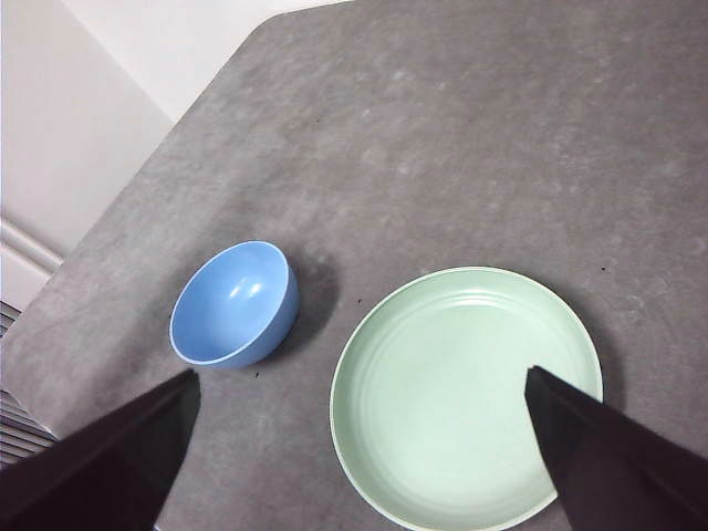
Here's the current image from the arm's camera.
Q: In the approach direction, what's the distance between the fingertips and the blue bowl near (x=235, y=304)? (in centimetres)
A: 37.9 cm
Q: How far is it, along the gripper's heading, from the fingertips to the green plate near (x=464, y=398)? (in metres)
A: 0.205 m
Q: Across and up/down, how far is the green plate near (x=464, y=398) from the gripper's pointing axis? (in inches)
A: right by 2.9 in, down by 6.1 in
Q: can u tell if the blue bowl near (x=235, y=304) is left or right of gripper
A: left
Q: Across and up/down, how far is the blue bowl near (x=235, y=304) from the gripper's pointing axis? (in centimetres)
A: left by 13.7 cm, down by 16.2 cm
